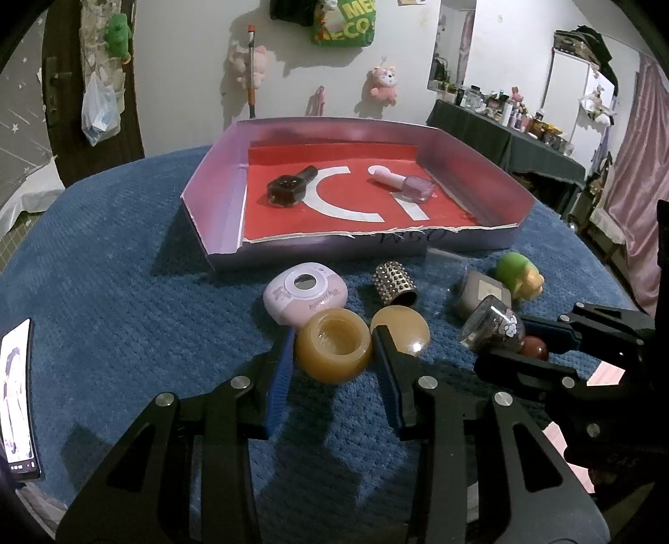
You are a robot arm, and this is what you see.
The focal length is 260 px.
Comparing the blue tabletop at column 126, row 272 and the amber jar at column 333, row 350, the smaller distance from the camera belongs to the amber jar.
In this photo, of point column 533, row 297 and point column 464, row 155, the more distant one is point column 464, row 155.
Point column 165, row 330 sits 14.6 cm from the camera.
